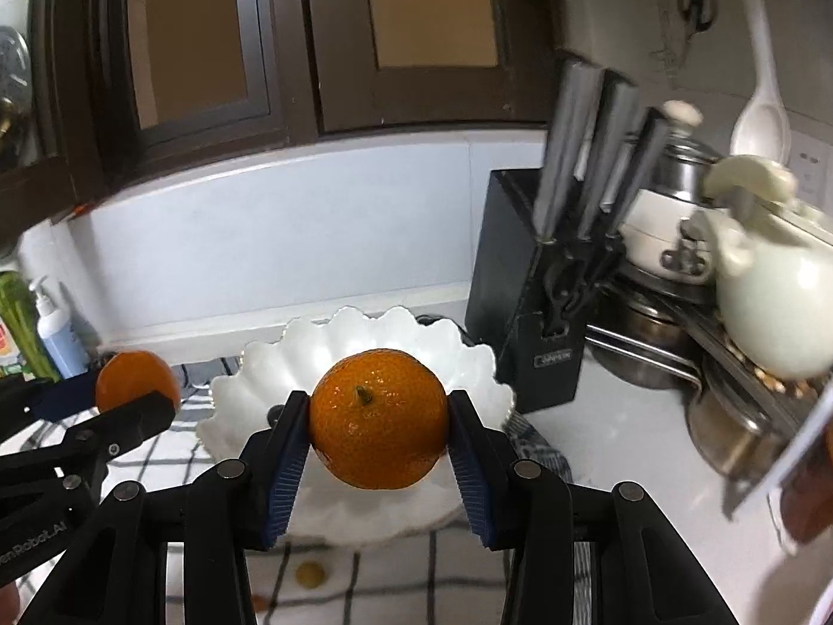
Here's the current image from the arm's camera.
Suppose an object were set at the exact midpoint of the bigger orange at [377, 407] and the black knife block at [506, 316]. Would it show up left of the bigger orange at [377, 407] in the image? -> no
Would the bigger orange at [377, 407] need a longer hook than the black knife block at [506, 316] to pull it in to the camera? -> no
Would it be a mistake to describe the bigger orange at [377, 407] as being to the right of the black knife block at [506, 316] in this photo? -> yes
